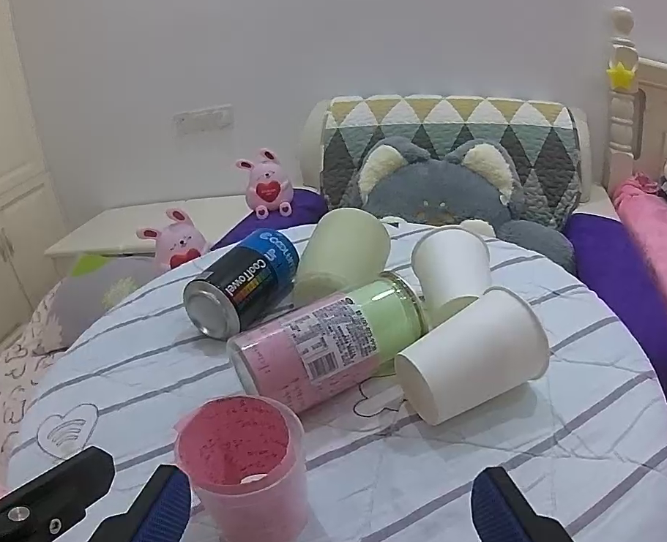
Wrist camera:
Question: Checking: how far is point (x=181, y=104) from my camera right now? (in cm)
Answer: 144.5 centimetres

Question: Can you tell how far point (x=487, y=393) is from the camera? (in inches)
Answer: 10.4 inches

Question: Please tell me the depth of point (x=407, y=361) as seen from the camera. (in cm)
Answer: 26.9 centimetres

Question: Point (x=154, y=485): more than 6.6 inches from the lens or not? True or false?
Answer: false

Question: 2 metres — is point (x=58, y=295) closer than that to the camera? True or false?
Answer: true

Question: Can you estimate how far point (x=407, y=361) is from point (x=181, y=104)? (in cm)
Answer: 145.9 centimetres

